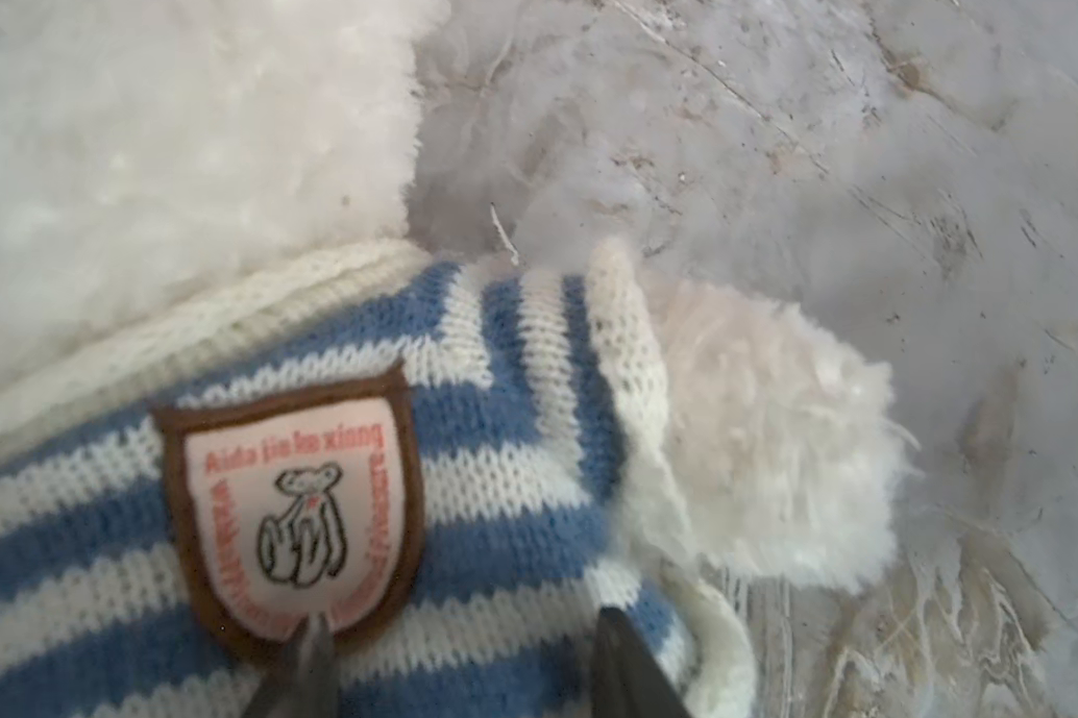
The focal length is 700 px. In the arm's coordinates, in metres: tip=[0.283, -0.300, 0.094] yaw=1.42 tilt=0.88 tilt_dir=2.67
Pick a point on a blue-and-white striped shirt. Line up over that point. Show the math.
Blue-and-white striped shirt: at (39, 598)
Where the gripper would land: (455, 667)
Error right in the image ≈ -0.052 m
Error up in the image ≈ 0.009 m
Image right, in the arm's axes = (cos(yaw), sin(yaw)) = (cos(1.42), sin(1.42)) = (0.150, 0.989)
Image up, in the arm's axes = (-sin(yaw), cos(yaw)) = (-0.989, 0.150)
Move = error right × image right + error up × image up = -0.052 × (0.150, 0.989) + 0.009 × (-0.989, 0.150) = (-0.017, -0.050) m
New position = tip + move = (0.283, -0.300) + (-0.017, -0.050) = (0.266, -0.350) m
Distance to move = √((-0.017)² + (-0.050)²) = 0.053 m
Lined up to begin with (within 0.02 m)? 0.053 ≥ 0.02, so no
